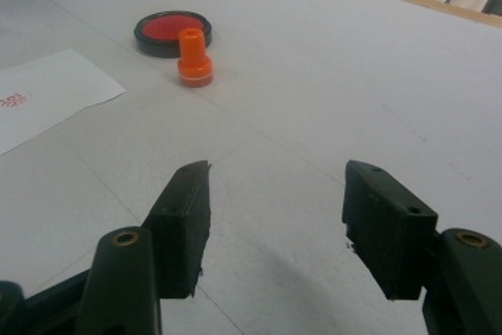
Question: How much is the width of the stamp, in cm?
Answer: 2.1 centimetres.

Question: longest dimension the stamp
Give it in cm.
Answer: 4.2 centimetres.

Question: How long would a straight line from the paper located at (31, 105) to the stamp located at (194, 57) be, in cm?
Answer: 12.1 centimetres.

